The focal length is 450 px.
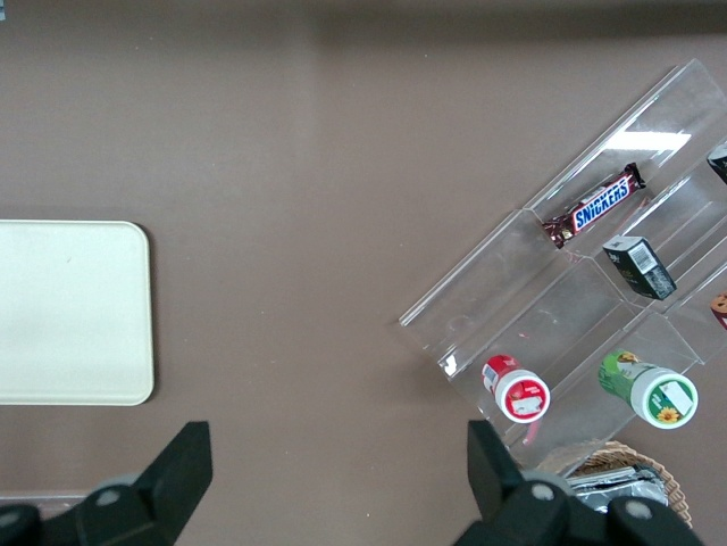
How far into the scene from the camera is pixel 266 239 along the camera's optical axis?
0.61 meters

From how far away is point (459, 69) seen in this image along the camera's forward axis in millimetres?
591

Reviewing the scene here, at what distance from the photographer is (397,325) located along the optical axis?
0.62 meters

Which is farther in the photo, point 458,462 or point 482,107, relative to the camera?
point 458,462

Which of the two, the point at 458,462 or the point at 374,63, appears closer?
the point at 374,63

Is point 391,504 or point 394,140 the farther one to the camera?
point 391,504

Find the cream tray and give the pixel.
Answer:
(68, 313)

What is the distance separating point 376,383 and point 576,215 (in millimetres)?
339

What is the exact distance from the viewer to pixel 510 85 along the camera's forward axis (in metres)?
0.59

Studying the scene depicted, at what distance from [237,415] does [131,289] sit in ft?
0.74

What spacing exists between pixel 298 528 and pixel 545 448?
1.196 ft

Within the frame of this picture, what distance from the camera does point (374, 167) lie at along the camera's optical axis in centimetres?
60.1

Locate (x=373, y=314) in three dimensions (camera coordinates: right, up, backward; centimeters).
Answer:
(0.4, -6.1, -61.8)

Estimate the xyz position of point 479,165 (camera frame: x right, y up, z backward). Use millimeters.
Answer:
(146, 139, -602)

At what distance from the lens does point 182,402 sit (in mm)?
632

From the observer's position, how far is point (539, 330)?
614 millimetres

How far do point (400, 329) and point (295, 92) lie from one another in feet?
1.13

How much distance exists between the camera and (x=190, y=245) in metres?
0.61
